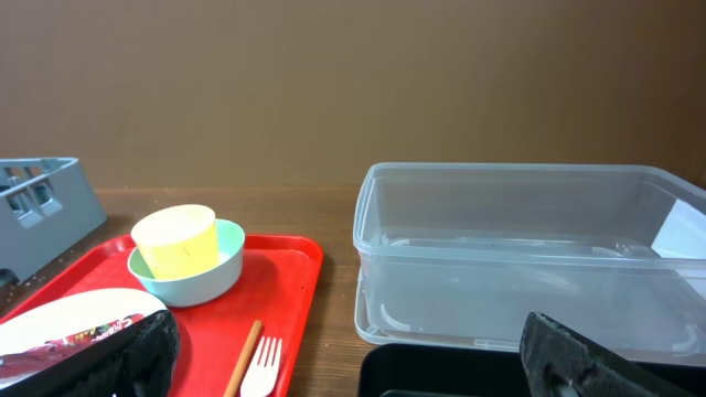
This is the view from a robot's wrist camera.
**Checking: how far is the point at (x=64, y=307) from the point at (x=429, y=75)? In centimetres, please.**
roughly 53.3 centimetres

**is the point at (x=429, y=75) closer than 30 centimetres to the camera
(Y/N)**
N

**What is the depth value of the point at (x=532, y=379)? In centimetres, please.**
roughly 9.0 centimetres

